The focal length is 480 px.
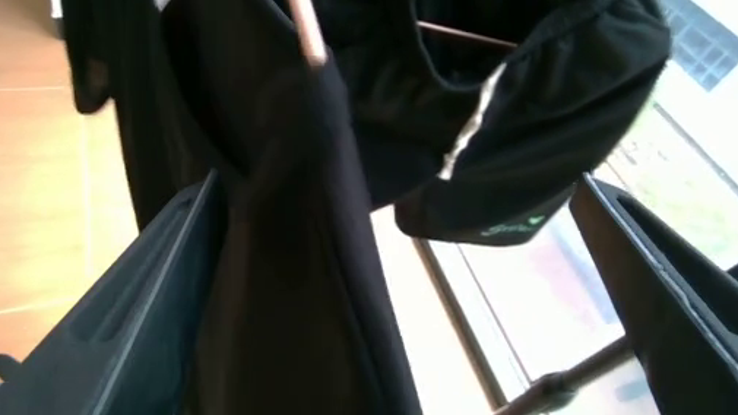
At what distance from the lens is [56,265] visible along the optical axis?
4.093ft

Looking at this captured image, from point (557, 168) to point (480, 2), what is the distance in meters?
0.20

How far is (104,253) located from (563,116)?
1.25 m

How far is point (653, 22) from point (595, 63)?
0.06 m

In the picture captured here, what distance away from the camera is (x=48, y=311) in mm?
1167

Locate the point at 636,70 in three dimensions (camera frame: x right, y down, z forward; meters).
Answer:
(0.249, -0.127, 0.439)

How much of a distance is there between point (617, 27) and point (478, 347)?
1095 millimetres

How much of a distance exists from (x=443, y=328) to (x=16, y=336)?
110.2 centimetres

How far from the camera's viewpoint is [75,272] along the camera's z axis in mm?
1248

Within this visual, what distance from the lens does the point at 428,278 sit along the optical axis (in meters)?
1.46

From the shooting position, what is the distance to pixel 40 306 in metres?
1.18

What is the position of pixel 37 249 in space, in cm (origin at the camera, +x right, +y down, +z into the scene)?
(-90.8, 11.4, 126.5)

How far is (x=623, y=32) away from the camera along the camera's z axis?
0.43 metres

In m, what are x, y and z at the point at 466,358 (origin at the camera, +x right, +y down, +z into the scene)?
(0.276, 0.428, 1.327)

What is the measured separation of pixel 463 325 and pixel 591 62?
41.98 inches

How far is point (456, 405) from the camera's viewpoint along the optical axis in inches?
48.66

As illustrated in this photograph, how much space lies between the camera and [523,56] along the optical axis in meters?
0.44

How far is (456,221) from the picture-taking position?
631mm
